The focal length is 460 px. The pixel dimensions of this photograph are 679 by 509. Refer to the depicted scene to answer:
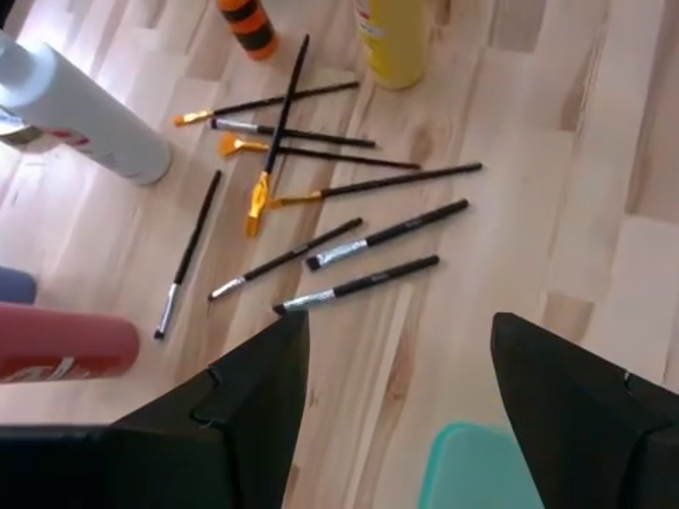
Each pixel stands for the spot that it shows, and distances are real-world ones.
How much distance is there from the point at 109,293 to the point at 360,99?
0.896 feet

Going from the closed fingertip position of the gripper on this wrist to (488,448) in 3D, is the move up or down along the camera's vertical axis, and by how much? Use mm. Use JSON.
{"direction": "down", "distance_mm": 114}

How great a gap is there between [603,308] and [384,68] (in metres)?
0.24

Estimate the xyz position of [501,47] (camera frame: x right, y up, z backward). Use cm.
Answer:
(13.5, 17.2, -37.5)

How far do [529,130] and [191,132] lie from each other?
0.29 metres

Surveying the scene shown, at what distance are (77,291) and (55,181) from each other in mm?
114

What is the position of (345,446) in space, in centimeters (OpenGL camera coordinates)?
(0.5, -13.9, -33.0)

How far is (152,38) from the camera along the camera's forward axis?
0.46m

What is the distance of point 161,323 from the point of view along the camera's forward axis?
0.38 meters

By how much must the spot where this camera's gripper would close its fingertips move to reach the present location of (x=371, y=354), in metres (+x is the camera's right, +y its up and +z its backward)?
(0.010, -0.055, -0.232)

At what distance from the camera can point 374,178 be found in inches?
14.67

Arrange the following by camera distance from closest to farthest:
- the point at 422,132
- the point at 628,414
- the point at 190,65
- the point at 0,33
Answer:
the point at 628,414
the point at 0,33
the point at 422,132
the point at 190,65

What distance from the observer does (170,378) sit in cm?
37.2

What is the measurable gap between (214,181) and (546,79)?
288 mm

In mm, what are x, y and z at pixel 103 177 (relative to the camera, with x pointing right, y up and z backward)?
(-218, 71, -431)

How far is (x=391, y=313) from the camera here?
1.132 ft

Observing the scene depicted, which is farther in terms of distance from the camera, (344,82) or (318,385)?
(344,82)

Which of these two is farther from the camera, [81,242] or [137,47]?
[137,47]

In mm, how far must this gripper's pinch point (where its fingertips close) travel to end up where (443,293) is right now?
240

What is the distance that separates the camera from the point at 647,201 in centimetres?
32.2

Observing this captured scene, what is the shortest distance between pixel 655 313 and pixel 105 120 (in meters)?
0.41

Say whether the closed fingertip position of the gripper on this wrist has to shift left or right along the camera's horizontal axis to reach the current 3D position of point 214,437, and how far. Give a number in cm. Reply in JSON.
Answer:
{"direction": "left", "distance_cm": 3.0}

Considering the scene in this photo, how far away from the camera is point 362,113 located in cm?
38.9

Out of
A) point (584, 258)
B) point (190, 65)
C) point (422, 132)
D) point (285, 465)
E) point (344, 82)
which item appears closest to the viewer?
point (285, 465)

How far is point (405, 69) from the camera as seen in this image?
1.176ft

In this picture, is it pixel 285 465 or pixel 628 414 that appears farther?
pixel 285 465

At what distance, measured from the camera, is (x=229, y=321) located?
37.2 centimetres
